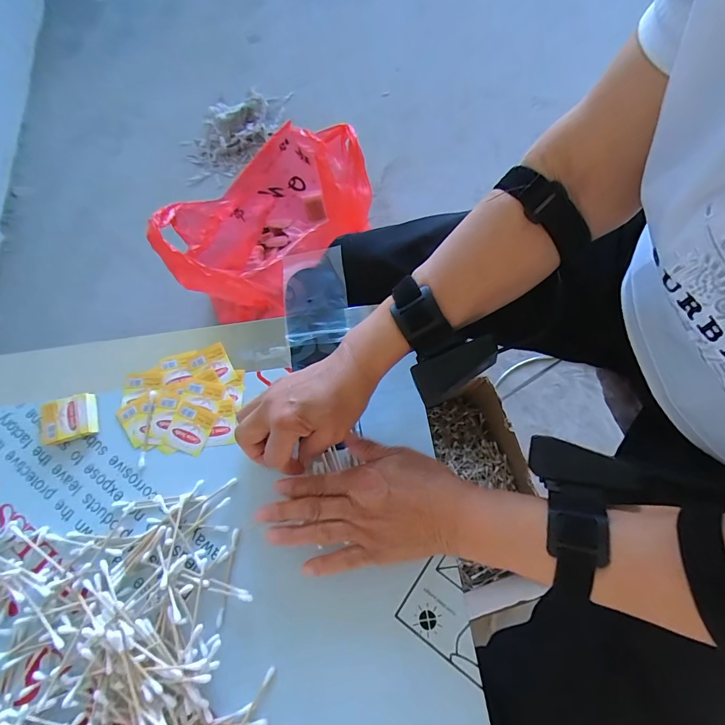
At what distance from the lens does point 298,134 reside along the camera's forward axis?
0.77m

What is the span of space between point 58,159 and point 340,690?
138.6 cm

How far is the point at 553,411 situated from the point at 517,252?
65.3 centimetres

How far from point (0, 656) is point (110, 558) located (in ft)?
0.32

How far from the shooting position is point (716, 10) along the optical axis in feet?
0.53

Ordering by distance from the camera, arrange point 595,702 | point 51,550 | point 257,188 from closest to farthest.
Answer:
point 595,702 → point 51,550 → point 257,188

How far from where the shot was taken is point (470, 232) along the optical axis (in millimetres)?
292

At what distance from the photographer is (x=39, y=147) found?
1.08 metres

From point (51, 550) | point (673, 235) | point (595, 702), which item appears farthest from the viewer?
point (51, 550)

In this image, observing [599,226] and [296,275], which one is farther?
[296,275]

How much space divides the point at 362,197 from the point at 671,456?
651 millimetres

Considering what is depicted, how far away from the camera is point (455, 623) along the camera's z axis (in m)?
0.32

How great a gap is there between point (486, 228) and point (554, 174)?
0.05 metres

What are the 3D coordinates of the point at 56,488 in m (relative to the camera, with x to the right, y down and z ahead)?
(-0.281, 0.116, 0.357)

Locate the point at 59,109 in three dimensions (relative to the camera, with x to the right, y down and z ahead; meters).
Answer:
(-0.913, -0.761, 1.169)

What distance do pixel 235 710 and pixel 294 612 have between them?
0.07 metres

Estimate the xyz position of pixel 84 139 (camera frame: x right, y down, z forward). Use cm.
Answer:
(-79.1, -63.5, 110.6)

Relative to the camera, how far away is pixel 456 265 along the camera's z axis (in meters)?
0.29

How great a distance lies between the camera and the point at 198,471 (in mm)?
360

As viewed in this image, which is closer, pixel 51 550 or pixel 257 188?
pixel 51 550

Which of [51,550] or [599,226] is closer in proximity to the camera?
[599,226]

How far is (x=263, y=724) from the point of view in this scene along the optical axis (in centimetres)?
29.6

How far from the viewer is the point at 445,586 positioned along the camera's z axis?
328mm
